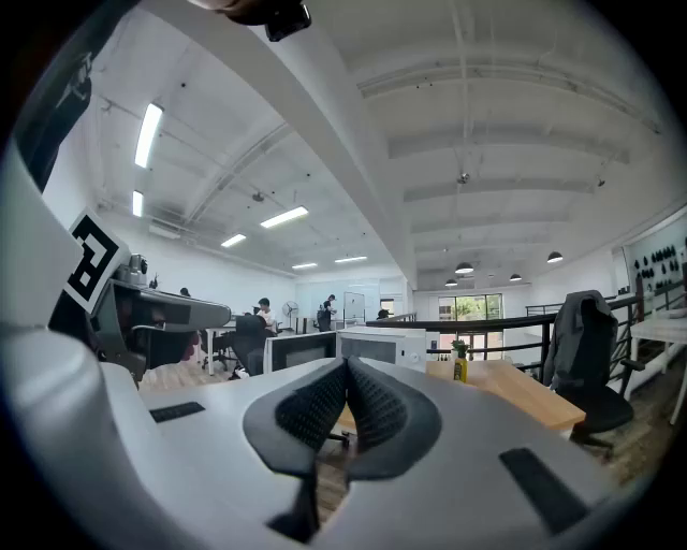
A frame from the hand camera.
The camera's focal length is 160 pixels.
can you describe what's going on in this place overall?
it looks like a bright, open office or workshop with white walls and a high ceiling, seen through a fisheye lens. a few people are in the background on the left, and there are desks, office chairs and a dark railing around the room. a gripper with two dark fingers fills the bottom of the view.
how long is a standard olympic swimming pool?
50 metres
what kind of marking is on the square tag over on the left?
it has a blocky black and white pattern, like a printed fiducial marker.
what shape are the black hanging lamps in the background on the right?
they're rounded domes, like little upside-down bowls.
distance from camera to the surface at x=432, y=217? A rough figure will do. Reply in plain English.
The camera is 5.4 m from the surface at x=432, y=217.
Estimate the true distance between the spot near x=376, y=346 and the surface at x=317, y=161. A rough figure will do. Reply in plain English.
Best guess: 4.2 m.
